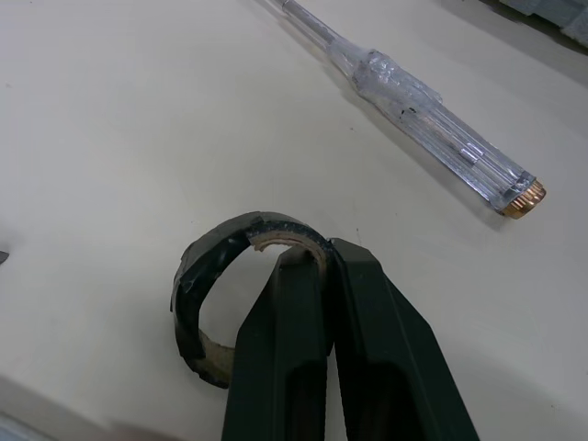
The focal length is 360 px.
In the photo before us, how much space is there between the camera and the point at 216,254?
0.251 ft

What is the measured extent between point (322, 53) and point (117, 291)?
0.347 ft

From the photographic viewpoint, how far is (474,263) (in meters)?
0.10

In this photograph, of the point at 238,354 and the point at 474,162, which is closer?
the point at 238,354

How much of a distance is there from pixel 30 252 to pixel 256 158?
2.88 inches

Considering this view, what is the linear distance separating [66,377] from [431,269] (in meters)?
0.10

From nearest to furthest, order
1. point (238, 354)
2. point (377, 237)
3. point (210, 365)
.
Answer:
point (238, 354)
point (210, 365)
point (377, 237)

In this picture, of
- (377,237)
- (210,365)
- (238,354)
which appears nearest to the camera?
(238,354)

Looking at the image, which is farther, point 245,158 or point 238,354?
point 245,158

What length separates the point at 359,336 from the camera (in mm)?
62

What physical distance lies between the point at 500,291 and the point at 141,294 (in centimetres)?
10.0

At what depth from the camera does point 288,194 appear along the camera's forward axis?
0.11 meters

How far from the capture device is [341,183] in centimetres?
11.3

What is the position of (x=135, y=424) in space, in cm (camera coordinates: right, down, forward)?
(-3.9, 5.0, 9.0)

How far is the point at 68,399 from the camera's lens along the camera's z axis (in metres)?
0.09

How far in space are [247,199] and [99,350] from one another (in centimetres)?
5.8

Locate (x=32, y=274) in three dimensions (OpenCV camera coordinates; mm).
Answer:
(-75, 15, 105)

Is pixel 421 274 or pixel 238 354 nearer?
pixel 238 354

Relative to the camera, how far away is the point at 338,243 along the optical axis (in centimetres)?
9.2

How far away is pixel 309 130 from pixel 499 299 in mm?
76

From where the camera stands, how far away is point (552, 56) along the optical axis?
132mm

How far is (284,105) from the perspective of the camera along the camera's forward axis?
0.12 meters

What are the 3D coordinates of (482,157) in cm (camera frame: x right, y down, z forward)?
(5.9, -2.0, 10.9)
